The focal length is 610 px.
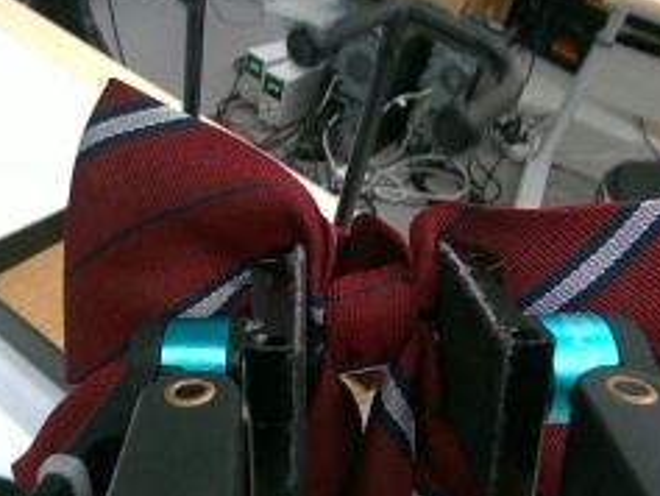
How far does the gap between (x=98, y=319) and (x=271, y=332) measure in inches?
1.54

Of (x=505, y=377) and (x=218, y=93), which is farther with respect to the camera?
(x=218, y=93)

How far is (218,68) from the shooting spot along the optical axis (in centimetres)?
195.4

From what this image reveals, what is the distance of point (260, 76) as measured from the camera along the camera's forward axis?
5.568ft

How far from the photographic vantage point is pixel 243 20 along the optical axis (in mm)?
2279

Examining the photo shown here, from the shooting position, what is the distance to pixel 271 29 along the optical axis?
7.460 feet

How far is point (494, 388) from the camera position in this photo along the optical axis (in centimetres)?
7.1

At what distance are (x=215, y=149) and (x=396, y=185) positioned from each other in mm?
1548

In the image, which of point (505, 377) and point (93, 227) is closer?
point (505, 377)

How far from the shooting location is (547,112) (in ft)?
7.11

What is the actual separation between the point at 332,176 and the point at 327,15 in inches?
46.43

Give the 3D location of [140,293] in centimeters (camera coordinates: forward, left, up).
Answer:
(9.7, 3.1, -0.7)

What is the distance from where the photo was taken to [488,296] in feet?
0.25

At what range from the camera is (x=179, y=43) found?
6.660ft

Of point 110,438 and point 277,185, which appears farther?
point 277,185

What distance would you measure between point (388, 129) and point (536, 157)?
1.487 ft

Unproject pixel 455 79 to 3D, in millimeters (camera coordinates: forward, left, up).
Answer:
(1617, -326, 441)
